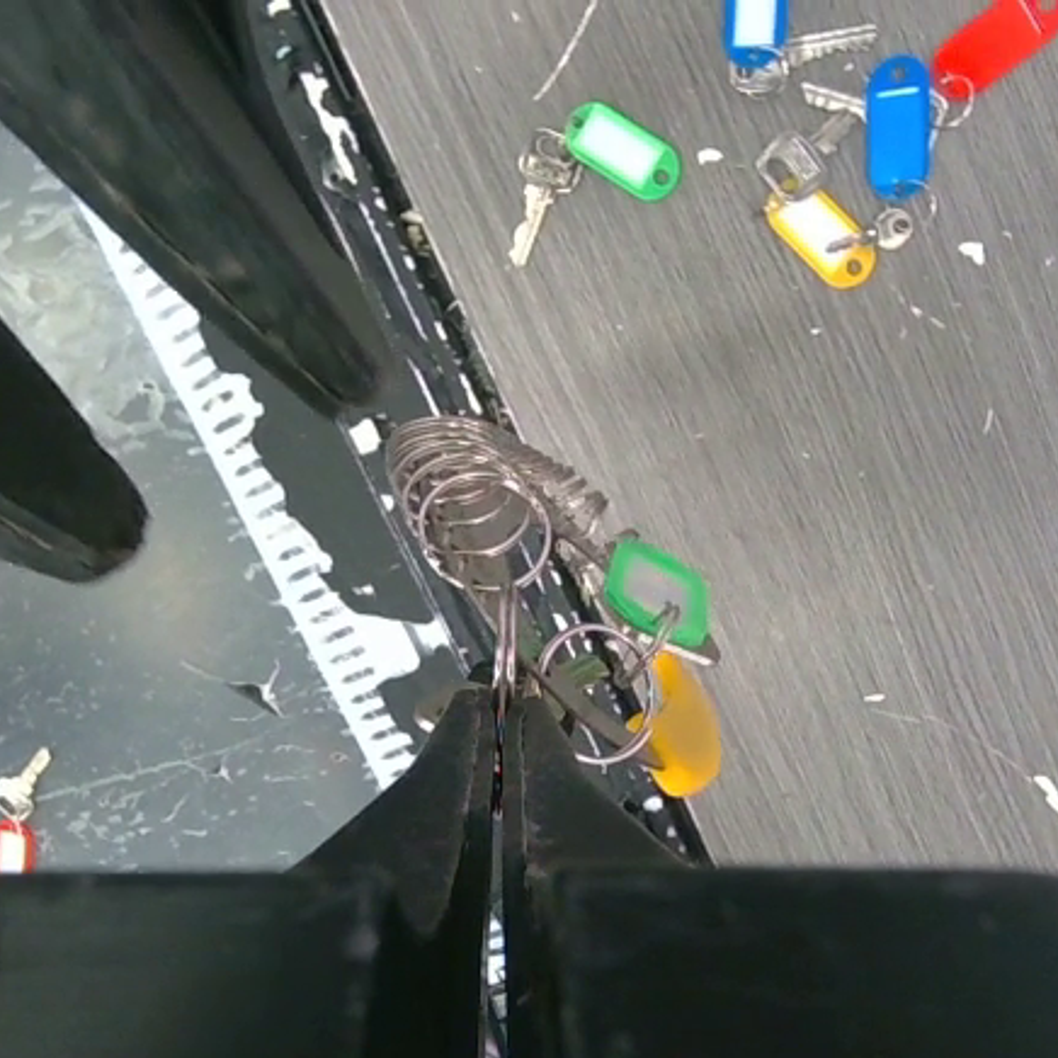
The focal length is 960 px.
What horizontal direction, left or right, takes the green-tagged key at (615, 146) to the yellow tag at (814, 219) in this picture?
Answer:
right
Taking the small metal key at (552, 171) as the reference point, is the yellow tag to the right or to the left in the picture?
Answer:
right
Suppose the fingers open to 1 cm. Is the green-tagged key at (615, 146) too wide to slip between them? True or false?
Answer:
true
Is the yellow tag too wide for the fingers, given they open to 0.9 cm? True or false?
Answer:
true
